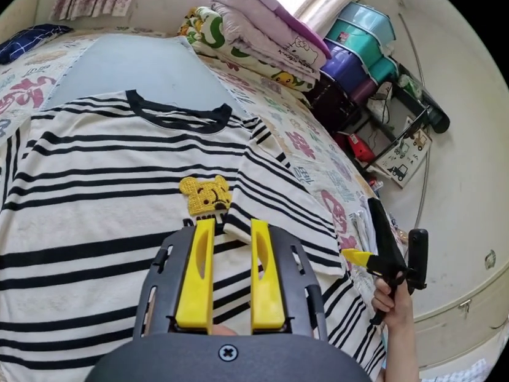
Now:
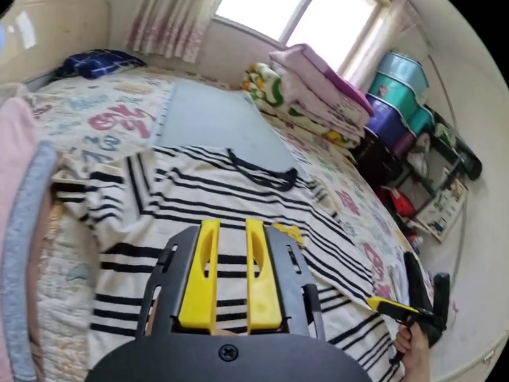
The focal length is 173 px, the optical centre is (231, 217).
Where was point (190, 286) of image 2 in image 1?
moved
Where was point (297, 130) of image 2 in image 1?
[242, 71]
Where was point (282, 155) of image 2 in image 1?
[215, 93]
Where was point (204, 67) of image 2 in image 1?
[138, 20]
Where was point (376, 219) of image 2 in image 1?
[335, 164]
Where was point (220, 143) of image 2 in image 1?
[126, 88]
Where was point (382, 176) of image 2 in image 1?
[339, 121]
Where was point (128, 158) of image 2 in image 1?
[9, 139]
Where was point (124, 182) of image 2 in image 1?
[0, 172]
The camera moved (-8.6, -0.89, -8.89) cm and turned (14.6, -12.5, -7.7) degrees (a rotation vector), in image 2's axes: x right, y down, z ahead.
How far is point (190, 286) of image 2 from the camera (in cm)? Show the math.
In image 1: it moved, so can't triangulate
Estimated depth ≈ 7.3 cm
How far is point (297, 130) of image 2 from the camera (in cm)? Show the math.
In image 1: (242, 71)
Lens distortion: too large to triangulate
Estimated depth ≈ 96.9 cm
